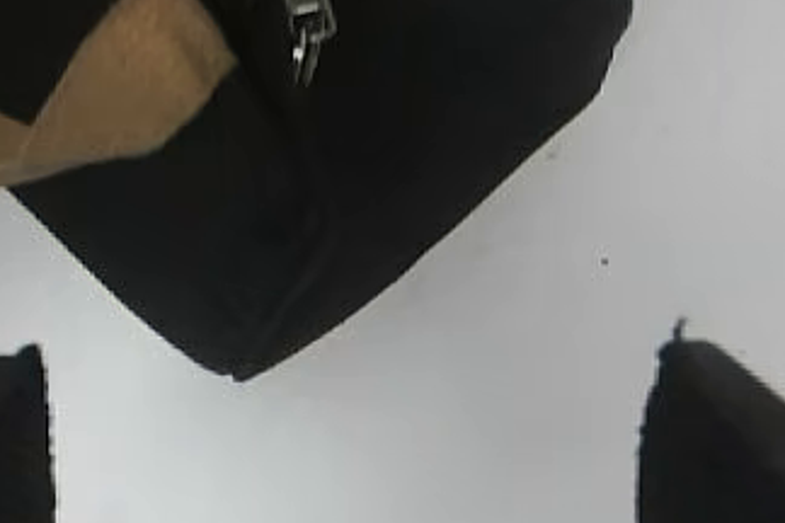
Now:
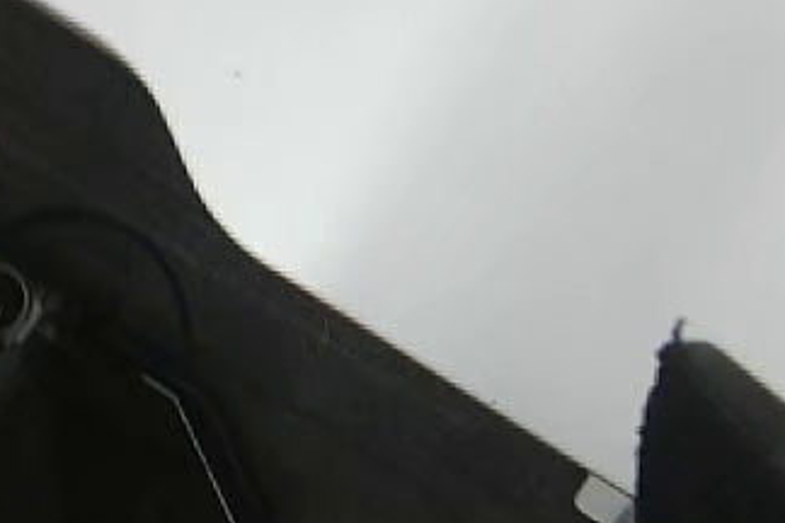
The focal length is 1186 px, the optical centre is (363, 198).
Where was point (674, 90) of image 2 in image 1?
out of view
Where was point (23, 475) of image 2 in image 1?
on the gripper
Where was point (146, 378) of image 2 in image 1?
out of view
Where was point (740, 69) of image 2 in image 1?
out of view
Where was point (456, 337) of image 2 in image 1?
out of view
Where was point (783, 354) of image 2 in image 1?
out of view
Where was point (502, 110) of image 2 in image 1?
out of view
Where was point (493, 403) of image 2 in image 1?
out of view
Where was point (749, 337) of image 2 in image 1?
out of view
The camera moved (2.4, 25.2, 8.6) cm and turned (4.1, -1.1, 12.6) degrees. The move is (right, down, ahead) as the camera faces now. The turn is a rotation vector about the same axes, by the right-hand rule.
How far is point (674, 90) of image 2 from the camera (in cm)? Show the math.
In image 1: out of view, so can't triangulate
Depth ≈ 28.6 cm
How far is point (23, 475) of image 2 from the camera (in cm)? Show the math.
In image 1: it moves with the camera, so can't triangulate
Depth ≈ 10.8 cm
